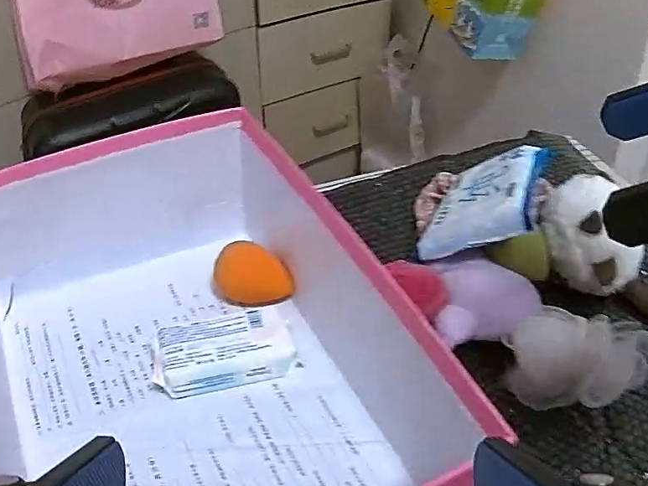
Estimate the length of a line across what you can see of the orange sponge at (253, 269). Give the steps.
Real size ≈ 4.1 cm
Endpoints: (253, 243), (253, 306)
Size in pixels = 306 − 243 = 63 px
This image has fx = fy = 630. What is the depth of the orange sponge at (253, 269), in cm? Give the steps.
Distance from the camera = focal length × real size / size in pixels = 630 × 4.1 / 63 = 41.0 cm
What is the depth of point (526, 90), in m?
1.049
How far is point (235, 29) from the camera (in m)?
1.147
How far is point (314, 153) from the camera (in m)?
1.472
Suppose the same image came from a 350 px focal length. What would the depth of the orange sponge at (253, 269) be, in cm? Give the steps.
Distance from the camera = focal length × real size / size in pixels = 350 × 4.1 / 63 = 22.8 cm
